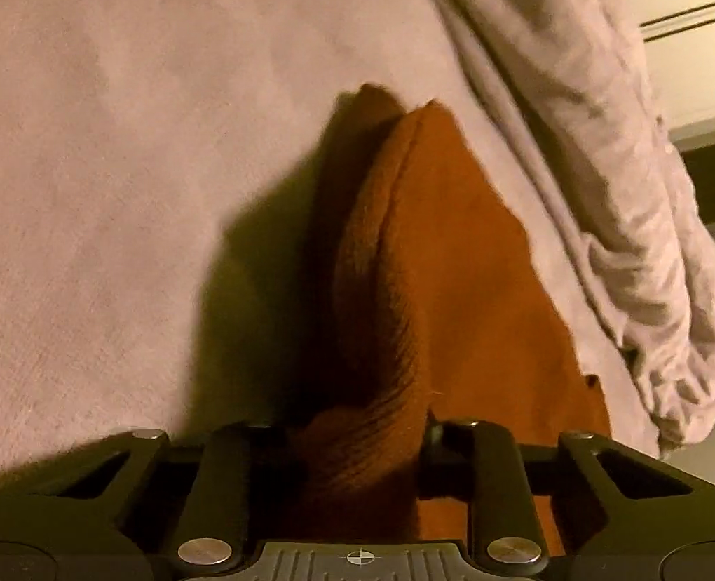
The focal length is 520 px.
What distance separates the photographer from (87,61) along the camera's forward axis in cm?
11.5

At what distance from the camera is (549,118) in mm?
403

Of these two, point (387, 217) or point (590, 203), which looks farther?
point (590, 203)

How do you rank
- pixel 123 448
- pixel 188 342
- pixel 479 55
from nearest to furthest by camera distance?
pixel 123 448
pixel 188 342
pixel 479 55

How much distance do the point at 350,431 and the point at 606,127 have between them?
1.350 feet

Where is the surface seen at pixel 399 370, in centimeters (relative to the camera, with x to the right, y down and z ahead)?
(0.9, 1.8, 11.5)

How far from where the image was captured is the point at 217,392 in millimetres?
134

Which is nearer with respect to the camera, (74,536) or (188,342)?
(74,536)

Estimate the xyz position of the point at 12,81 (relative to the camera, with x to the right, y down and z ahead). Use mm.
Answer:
(-81, -48, 97)

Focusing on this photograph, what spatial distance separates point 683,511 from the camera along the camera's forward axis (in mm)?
62

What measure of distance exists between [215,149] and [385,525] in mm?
114

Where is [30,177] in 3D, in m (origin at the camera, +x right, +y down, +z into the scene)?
(-0.073, -0.025, 0.099)

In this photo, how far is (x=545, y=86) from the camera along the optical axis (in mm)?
381

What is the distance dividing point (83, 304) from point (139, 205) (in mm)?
31

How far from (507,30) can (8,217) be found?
37.1 centimetres

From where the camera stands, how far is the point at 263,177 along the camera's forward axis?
0.164 metres

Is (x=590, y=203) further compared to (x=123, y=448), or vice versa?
(x=590, y=203)

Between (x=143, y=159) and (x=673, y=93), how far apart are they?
2.250 meters

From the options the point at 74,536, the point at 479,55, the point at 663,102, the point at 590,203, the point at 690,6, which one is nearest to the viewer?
the point at 74,536

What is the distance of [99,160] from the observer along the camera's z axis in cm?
11.5

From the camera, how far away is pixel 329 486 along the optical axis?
3.89 inches

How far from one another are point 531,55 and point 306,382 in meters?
0.332

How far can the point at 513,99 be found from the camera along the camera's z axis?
0.391 metres
